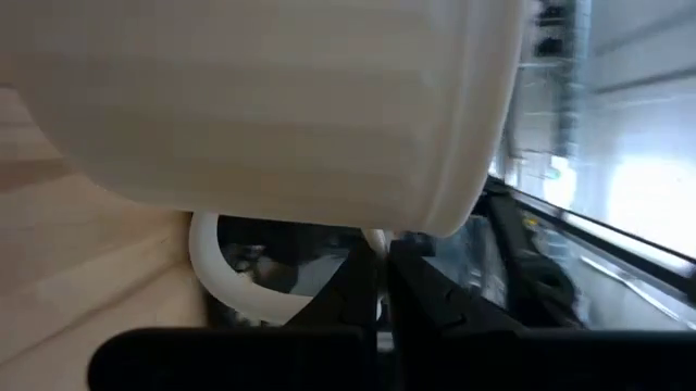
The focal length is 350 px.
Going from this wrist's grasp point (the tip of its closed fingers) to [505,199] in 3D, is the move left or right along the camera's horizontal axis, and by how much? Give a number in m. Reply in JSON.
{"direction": "right", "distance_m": 0.202}

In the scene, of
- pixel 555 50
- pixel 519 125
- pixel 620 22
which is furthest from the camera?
pixel 519 125

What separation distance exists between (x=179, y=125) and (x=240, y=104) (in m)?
0.01

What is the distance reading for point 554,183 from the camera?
3.38m

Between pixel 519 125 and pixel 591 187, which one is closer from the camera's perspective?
pixel 591 187

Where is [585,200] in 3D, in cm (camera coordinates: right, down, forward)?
(217.4, 1.3, 322.8)

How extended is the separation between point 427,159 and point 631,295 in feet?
11.50

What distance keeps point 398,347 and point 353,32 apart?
0.229ft

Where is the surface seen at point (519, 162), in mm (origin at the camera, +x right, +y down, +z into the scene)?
(1901, -413, 3950)

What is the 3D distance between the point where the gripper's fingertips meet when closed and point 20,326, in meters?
0.30

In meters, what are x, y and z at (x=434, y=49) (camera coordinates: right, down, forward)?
(0.015, -0.027, 0.063)

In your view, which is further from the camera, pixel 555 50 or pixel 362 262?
pixel 555 50

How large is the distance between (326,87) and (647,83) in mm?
3593

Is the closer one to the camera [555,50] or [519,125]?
[555,50]

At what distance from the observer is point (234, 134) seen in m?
0.07

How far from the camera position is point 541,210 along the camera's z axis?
2880mm

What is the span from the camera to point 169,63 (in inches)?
2.60

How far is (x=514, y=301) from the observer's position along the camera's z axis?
1.164 feet

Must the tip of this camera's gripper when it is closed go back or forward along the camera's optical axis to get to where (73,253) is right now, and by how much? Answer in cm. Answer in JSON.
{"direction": "forward", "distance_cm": 18.7}

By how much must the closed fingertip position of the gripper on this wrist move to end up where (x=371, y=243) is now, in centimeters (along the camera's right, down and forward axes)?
(-0.4, -0.7, -1.4)

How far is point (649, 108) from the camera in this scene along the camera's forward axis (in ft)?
8.66

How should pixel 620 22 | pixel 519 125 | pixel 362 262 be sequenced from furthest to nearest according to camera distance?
pixel 519 125
pixel 620 22
pixel 362 262

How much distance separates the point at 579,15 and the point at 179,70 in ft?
13.72

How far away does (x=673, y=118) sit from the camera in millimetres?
2438

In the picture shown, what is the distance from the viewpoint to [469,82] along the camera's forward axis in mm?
66

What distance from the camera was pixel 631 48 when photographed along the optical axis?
2876mm

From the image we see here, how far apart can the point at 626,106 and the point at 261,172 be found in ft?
12.06
